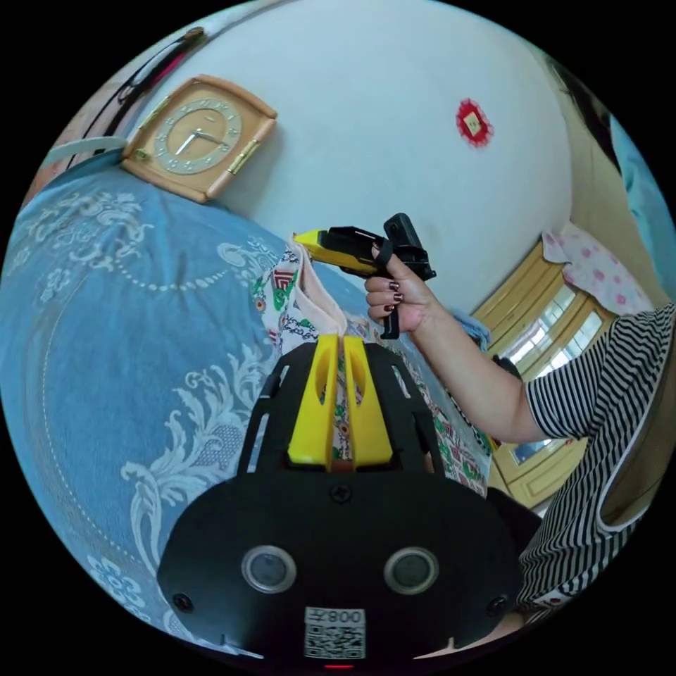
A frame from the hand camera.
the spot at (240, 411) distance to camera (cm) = 20.2
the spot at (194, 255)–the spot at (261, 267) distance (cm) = 19.3
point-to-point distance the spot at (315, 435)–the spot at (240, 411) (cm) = 17.8
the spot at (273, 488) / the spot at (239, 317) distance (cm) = 31.0
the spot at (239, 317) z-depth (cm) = 30.4
